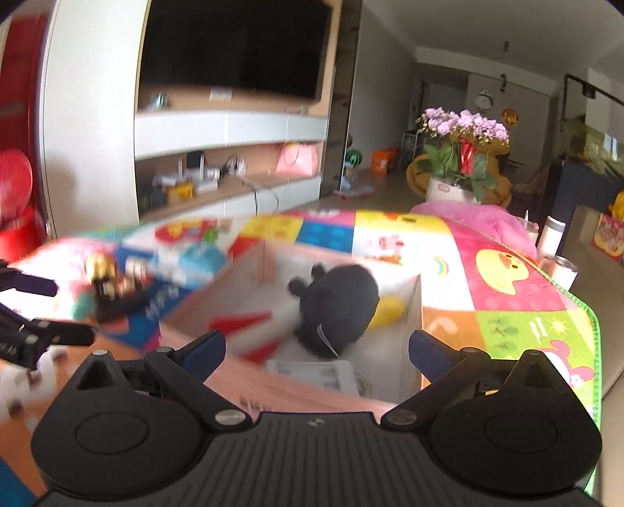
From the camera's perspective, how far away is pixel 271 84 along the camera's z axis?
5.599 feet

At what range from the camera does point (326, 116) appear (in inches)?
87.73

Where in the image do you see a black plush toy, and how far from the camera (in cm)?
[339,308], 26.5 cm

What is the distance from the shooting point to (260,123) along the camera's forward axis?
1.652 m

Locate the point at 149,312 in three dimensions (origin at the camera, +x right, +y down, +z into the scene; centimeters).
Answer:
(-19.8, 5.9, 30.0)

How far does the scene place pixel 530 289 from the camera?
0.406 m

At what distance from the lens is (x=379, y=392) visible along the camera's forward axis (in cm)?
24.1

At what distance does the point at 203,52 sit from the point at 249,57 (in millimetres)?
359

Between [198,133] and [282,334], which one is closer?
[282,334]

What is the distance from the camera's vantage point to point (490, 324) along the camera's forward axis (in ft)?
1.187

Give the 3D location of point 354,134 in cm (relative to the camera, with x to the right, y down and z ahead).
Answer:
(48.4, -163.7, 343.1)

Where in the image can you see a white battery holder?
(312,373)

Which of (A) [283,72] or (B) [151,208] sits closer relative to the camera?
(B) [151,208]

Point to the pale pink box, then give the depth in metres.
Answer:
(296, 394), 0.168 metres

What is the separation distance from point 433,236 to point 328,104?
6.983 ft

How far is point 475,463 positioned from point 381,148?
4.840 meters

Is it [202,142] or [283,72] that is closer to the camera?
[202,142]

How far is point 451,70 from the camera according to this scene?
4.081 metres

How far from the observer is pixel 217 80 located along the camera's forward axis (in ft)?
4.446

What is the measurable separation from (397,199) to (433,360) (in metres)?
2.940
